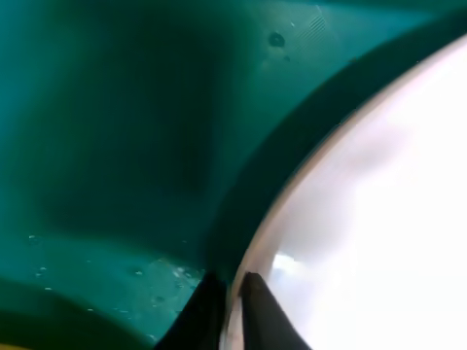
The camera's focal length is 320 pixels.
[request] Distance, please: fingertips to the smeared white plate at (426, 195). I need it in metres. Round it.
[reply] ~0.06 metres
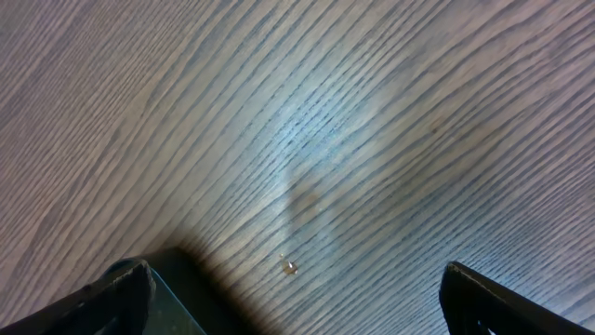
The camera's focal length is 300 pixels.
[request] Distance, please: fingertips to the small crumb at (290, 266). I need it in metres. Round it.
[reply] ~0.12 metres
